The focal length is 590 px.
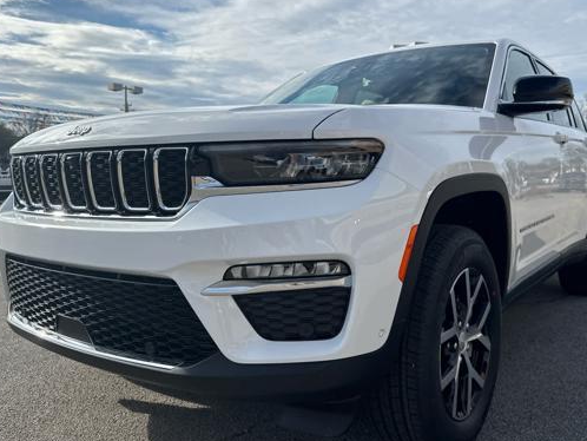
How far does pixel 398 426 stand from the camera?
2.08 meters

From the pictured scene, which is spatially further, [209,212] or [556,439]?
[556,439]

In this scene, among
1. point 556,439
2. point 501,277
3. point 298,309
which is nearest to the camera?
point 298,309

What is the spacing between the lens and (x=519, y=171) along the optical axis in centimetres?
294

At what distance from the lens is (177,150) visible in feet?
6.38

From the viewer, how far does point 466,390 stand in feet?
7.76

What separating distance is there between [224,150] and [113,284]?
1.99ft

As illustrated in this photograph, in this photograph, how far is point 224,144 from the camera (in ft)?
6.18

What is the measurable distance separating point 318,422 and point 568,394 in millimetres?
1534

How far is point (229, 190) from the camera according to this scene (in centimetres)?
185

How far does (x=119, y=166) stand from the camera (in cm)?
208

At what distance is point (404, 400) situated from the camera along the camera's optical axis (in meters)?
2.04

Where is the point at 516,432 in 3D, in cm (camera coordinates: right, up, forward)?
(95, -90, 250)

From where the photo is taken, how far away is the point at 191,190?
6.26 feet

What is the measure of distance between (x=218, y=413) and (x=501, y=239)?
156 centimetres

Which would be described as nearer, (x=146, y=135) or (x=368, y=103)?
(x=146, y=135)

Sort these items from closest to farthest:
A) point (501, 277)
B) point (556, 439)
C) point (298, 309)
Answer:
point (298, 309) < point (556, 439) < point (501, 277)

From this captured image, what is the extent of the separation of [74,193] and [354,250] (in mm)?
1156

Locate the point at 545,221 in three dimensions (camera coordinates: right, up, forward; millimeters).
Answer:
(1482, -3, 3451)

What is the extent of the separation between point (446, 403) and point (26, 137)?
83.3 inches

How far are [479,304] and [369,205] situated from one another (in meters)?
0.97

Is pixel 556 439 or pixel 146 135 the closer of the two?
pixel 146 135

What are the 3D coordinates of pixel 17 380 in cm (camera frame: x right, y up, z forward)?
(-146, -84, 316)
